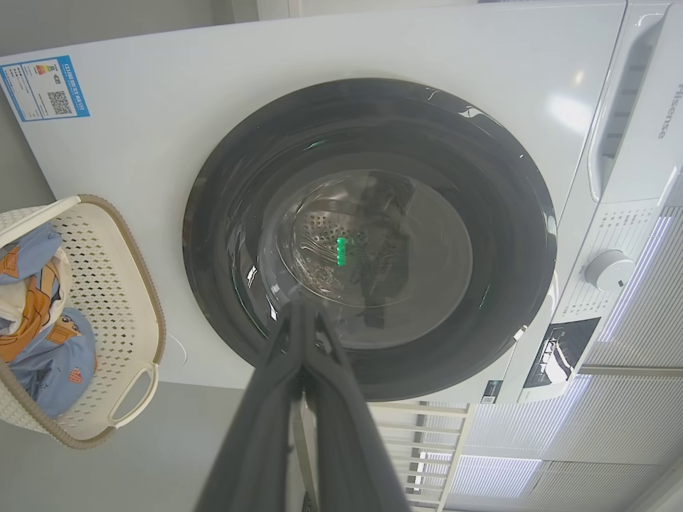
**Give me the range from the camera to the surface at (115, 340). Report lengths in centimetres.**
Estimated at 52.2 cm.

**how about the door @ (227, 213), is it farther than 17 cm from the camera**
yep

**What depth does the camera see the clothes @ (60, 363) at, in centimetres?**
42.4 cm or so.

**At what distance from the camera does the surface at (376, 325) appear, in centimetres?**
It's roughly 56.6 cm from the lens.

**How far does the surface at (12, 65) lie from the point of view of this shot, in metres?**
It's 0.358 m away.

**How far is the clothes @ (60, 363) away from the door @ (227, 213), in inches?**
The distance is about 11.8 in.

